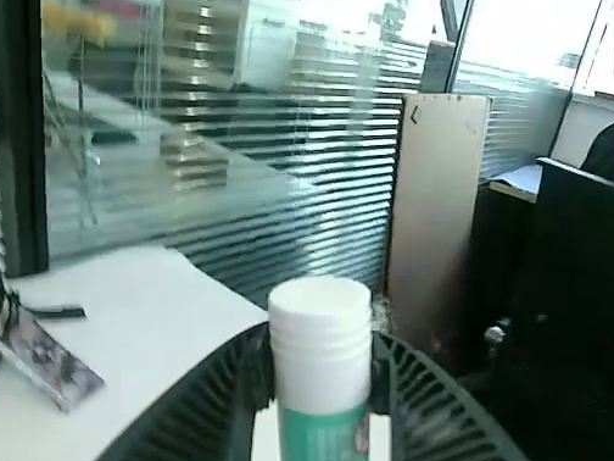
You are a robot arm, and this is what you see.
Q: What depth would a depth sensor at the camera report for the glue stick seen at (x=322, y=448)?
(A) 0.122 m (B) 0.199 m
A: (A)
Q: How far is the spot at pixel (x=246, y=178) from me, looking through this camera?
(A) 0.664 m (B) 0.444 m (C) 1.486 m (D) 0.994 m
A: (D)
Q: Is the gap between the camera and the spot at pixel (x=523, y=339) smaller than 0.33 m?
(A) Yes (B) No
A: (B)
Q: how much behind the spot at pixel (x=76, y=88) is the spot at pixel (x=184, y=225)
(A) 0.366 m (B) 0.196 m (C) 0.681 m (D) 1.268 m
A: (B)
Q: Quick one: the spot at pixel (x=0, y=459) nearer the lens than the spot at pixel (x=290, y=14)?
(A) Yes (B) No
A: (A)
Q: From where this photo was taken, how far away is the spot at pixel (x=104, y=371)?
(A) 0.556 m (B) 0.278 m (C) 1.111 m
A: (A)
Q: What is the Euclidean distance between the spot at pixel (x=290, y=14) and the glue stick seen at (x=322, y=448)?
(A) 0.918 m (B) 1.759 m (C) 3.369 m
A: (A)
